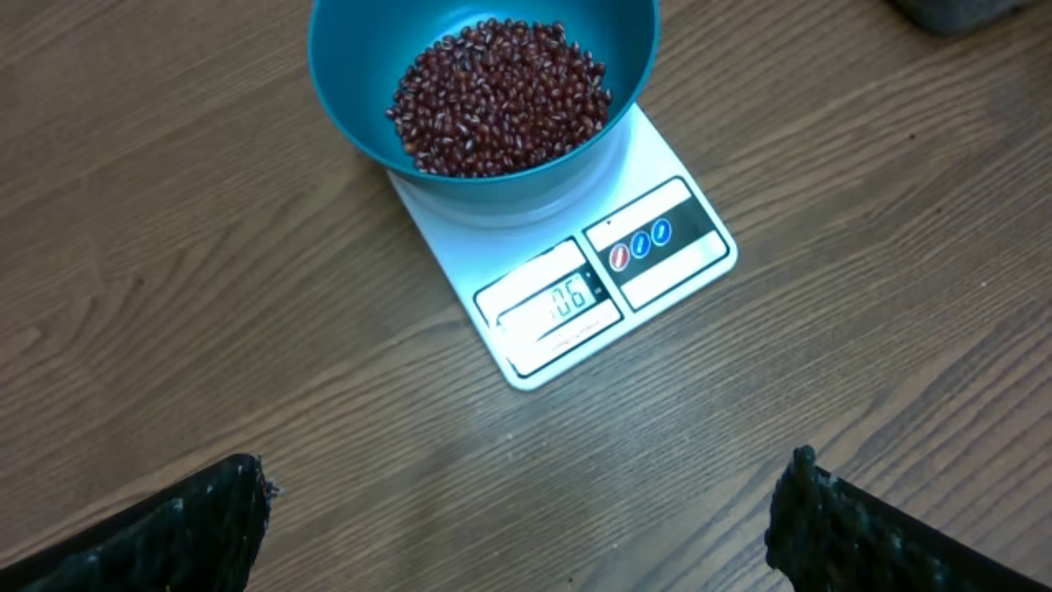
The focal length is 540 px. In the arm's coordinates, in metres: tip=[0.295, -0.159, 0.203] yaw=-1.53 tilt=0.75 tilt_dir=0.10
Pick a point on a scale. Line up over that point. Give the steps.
Scale: at (571, 263)
Spot straight below the gripper: (546, 467)
Error right in the image ≈ 0.015 m
Error up in the image ≈ 0.111 m
Image right, in the arm's axes = (cos(yaw), sin(yaw)) = (cos(-1.53), sin(-1.53)) = (0.041, -0.999)
Image up, in the arm's axes = (-sin(yaw), cos(yaw)) = (0.999, 0.041)
Move = error right × image right + error up × image up = 0.015 × (0.041, -0.999) + 0.111 × (0.999, 0.041) = (0.112, -0.010) m
Goal = tip + move = (0.295, -0.159) + (0.112, -0.010) = (0.407, -0.169) m
Distance to move = √(0.112² + (-0.010)²) = 0.112 m
Already lined up (within 0.02 m)? 0.112 ≥ 0.02, so no
